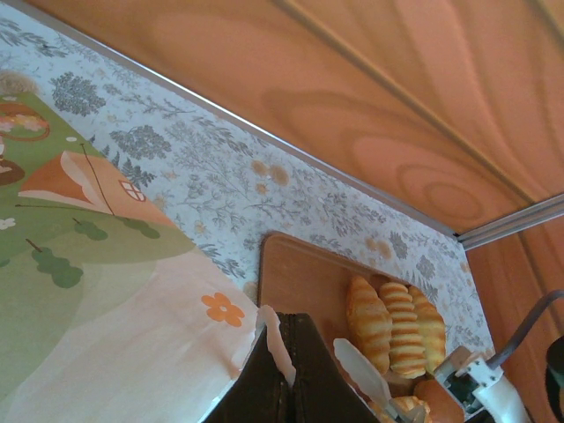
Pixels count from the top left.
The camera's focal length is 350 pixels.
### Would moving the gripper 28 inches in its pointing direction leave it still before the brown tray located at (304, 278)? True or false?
false

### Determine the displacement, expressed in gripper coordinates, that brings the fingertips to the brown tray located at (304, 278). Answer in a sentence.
The hand-frame displacement from the fingertips to the brown tray located at (304, 278) is 1.1 inches right, 9.3 inches down and 13.1 inches forward.

